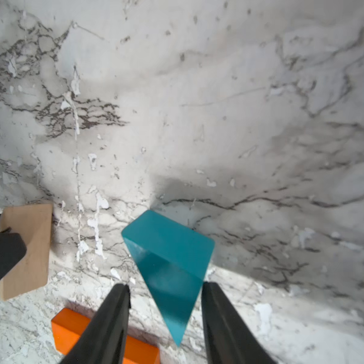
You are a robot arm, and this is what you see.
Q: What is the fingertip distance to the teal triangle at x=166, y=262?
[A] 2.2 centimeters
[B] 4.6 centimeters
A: [A]
